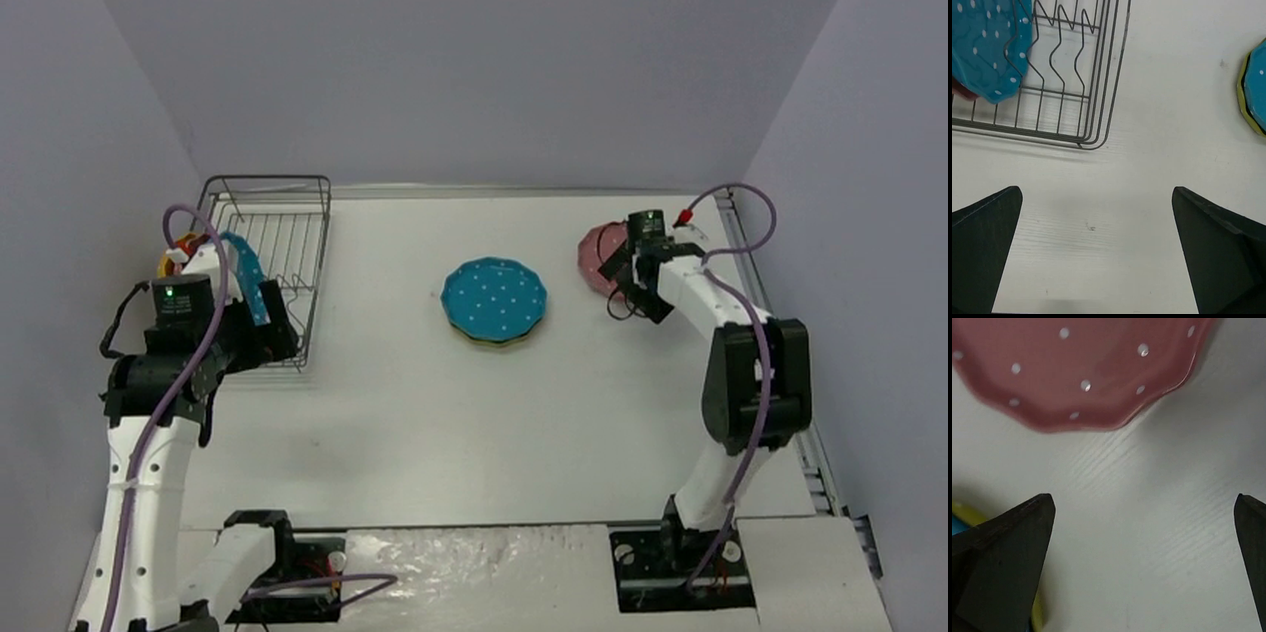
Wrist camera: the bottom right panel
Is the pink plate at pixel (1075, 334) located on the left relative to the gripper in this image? Yes
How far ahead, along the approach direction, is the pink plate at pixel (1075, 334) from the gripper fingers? 0.111m
